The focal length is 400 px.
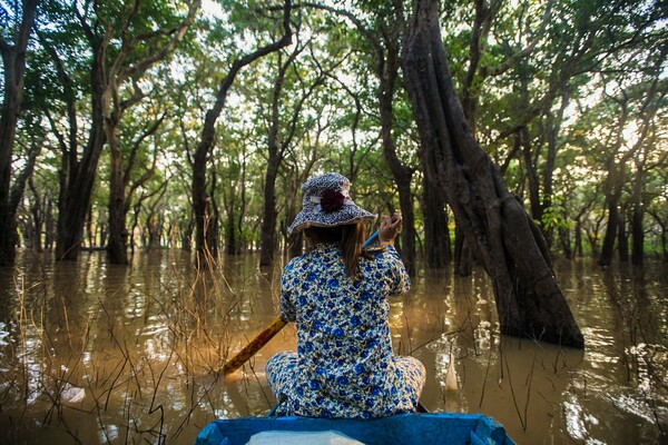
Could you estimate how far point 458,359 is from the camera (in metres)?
3.35

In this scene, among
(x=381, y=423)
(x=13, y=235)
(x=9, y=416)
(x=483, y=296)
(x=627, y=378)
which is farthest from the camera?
(x=13, y=235)

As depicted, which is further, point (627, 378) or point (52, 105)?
point (52, 105)

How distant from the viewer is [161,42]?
449 inches

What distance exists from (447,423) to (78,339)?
373 cm

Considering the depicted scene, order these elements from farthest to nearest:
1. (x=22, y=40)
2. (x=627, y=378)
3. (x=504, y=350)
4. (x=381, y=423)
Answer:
(x=22, y=40), (x=504, y=350), (x=627, y=378), (x=381, y=423)

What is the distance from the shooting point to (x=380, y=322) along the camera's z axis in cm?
177

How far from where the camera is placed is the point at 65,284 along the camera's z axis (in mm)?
7480

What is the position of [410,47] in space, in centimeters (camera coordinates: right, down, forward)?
(92, -212, 478)

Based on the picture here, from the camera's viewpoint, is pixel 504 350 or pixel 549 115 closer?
pixel 504 350

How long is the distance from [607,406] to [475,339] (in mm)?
1597

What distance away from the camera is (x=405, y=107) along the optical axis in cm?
1395

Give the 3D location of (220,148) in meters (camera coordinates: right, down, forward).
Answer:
(-6.04, -3.95, 21.14)

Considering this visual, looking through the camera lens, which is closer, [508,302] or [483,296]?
[508,302]

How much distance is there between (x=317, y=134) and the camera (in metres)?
17.7

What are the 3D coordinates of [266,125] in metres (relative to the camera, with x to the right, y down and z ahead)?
(-2.95, -4.27, 17.36)

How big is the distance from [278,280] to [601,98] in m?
12.1

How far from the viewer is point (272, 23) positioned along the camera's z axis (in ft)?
37.8

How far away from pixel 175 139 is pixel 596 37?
17624 mm

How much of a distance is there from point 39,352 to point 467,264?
30.1 ft

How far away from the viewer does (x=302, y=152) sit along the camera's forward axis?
2117cm

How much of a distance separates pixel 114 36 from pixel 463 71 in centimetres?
856

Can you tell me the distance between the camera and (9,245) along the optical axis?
10289 mm
